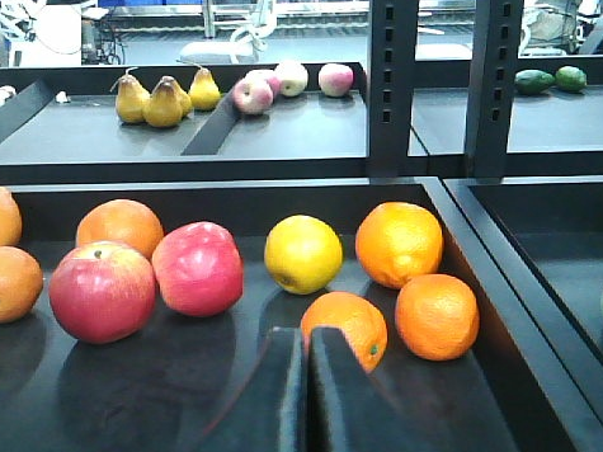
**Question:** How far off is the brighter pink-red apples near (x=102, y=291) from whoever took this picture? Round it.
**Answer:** The distance from the camera to the brighter pink-red apples near (x=102, y=291) is 57 centimetres.

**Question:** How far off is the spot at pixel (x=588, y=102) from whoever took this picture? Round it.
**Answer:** The distance from the camera to the spot at pixel (x=588, y=102) is 142 centimetres.

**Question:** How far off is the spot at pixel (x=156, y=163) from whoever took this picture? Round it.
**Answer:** The distance from the camera to the spot at pixel (x=156, y=163) is 89 centimetres.

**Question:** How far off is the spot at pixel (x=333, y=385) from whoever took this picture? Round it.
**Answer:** The distance from the camera to the spot at pixel (x=333, y=385) is 9 centimetres.

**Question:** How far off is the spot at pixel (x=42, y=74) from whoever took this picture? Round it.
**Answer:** The distance from the camera to the spot at pixel (x=42, y=74) is 151 centimetres.

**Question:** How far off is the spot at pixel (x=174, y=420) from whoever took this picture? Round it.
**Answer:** The distance from the camera to the spot at pixel (x=174, y=420) is 51 centimetres.

